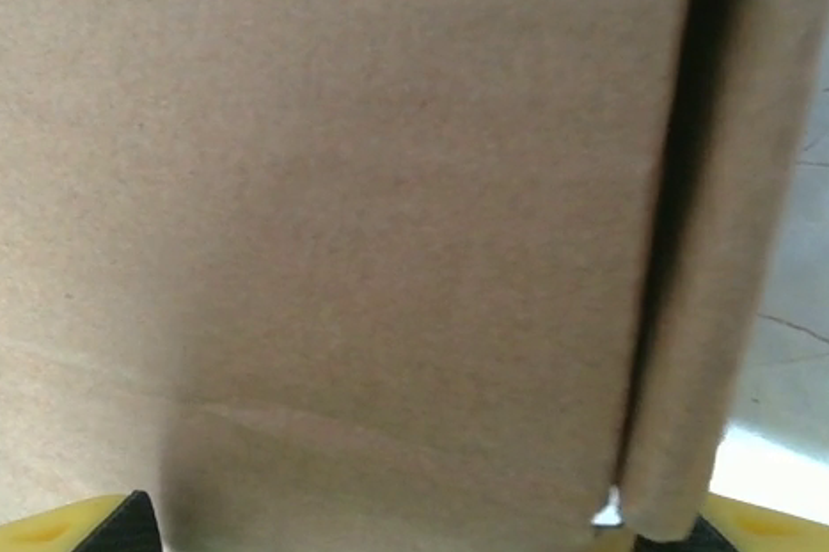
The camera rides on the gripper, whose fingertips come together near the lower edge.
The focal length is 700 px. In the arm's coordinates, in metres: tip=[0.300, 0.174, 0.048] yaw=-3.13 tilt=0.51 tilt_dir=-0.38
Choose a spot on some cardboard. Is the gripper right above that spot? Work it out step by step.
Cardboard: at (251, 153)
Spot straight below the gripper: (404, 522)
Error right in the image ≈ -0.013 m
Error up in the image ≈ 0.050 m
Image right, in the arm's axes = (cos(yaw), sin(yaw)) = (cos(-3.13), sin(-3.13)) = (-1.000, -0.012)
Image up, in the arm's axes = (-sin(yaw), cos(yaw)) = (0.012, -1.000)
Move = error right × image right + error up × image up = -0.013 × (-1.000, -0.012) + 0.050 × (0.012, -1.000) = (0.014, -0.050) m
Goal = tip + move = (0.300, 0.174) + (0.014, -0.050) = (0.314, 0.124) m
Distance to move = √(0.014² + (-0.050)²) = 0.052 m
Lined up (within 0.02 m)? 0.052 ≥ 0.02, so no
